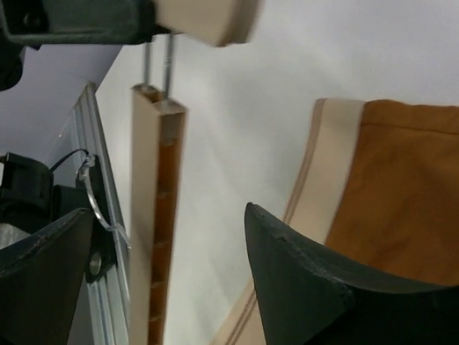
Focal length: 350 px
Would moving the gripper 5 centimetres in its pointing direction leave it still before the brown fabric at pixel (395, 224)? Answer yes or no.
No.
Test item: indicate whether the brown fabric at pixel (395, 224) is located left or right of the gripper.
Right.
